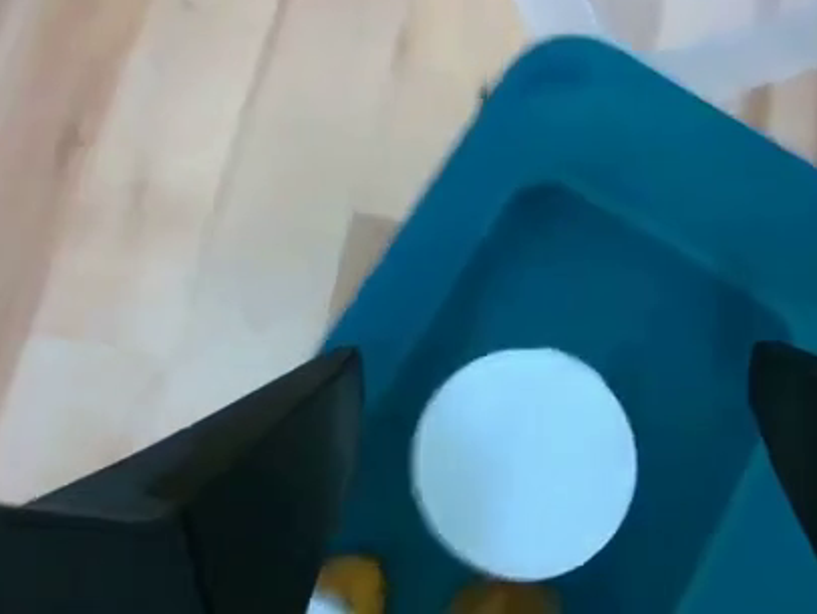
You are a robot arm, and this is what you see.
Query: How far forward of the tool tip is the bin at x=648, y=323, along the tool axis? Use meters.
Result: 0.093
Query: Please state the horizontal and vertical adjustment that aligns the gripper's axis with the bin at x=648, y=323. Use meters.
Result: 0.040 to the right, 0.036 down
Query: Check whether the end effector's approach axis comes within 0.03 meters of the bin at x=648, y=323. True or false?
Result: false
